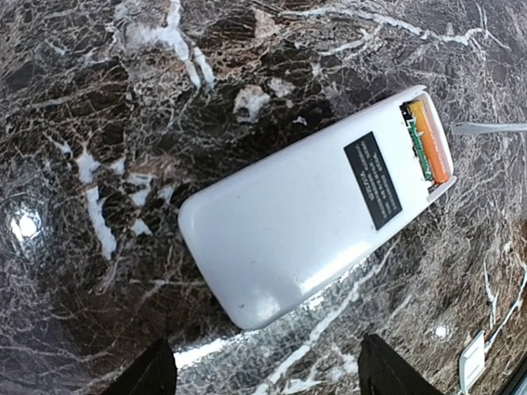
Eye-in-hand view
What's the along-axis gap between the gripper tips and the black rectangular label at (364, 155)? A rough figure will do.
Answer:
About 5 cm along the axis.
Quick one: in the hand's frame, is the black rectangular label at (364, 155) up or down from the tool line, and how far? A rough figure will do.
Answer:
It's 5 cm up.
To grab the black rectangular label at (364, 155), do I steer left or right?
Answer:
I'm going with right.
